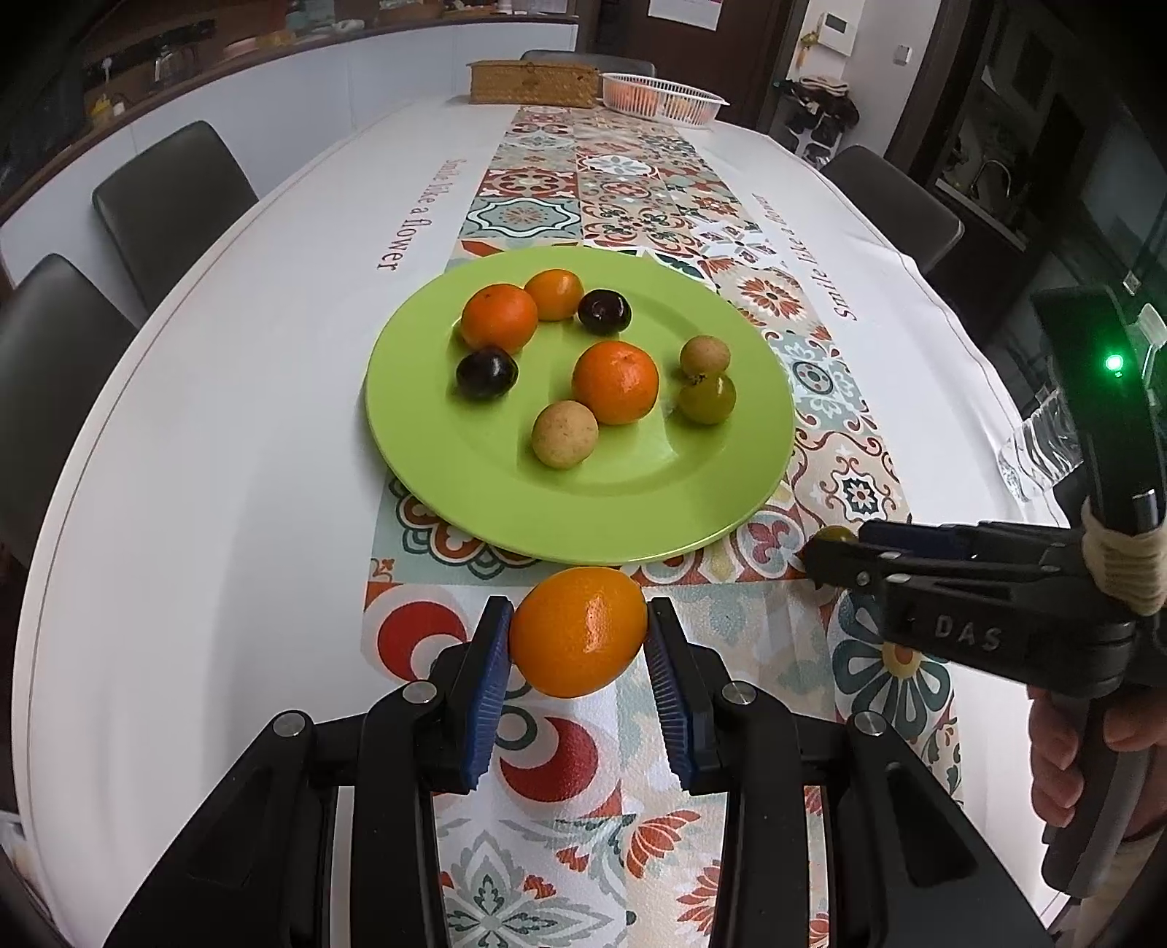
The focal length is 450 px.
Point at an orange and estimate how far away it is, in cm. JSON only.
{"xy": [578, 631], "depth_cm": 10.4}
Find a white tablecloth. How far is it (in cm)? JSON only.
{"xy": [219, 437], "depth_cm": 19.3}
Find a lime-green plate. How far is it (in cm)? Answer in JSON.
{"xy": [452, 467], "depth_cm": 18.3}
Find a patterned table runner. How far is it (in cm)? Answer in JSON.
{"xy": [642, 182], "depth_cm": 40.9}
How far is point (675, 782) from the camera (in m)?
0.142
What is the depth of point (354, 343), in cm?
23.6
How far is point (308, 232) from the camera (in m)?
0.311
